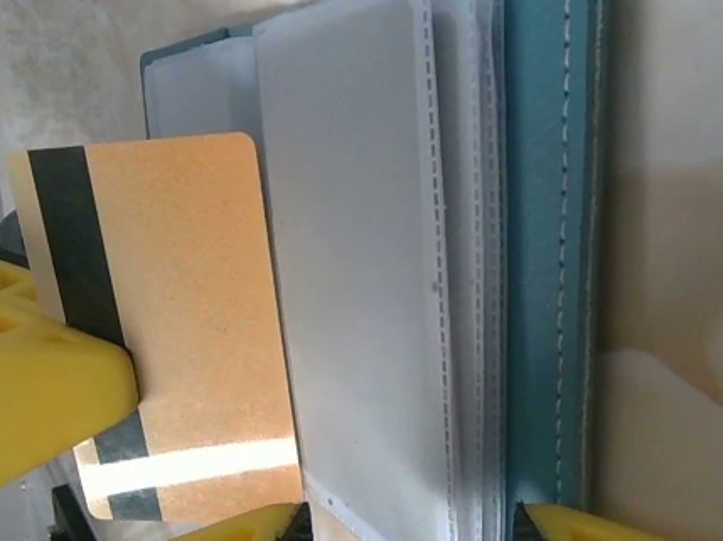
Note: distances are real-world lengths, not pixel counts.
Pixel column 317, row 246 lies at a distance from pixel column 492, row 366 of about 4cm.
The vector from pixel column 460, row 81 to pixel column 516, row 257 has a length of 2cm.
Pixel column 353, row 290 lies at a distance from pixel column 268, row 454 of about 6cm.
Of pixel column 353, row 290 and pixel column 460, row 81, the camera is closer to pixel column 460, row 81.
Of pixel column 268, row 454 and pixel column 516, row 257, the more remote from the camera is pixel column 268, row 454.
